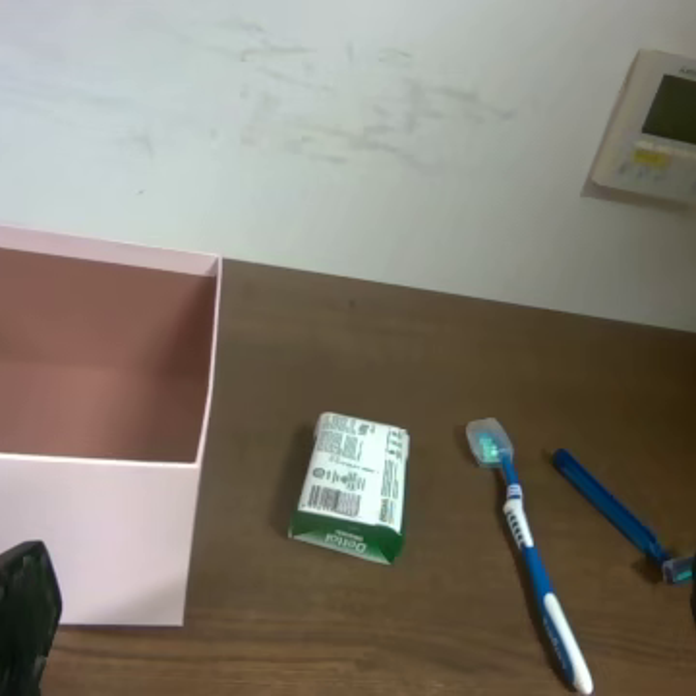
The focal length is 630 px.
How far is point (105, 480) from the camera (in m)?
0.217
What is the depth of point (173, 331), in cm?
39.9
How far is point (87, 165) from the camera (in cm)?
55.9
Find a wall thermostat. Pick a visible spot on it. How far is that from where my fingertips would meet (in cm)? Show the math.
Where the fingertips would meet: at (356, 576), depth ≈ 9.5 cm
Wall thermostat: at (687, 107), depth ≈ 58.0 cm
Forward = object depth - fingertip depth = 58.0 - 9.5 = 48.5 cm
Right of the fingertips ≈ 30.7 cm
Down from the fingertips ≈ -25.7 cm
Distance = √(forward² + right² + down²) = √(48.5² + 30.7² + (-25.7)²) = 62.9 cm
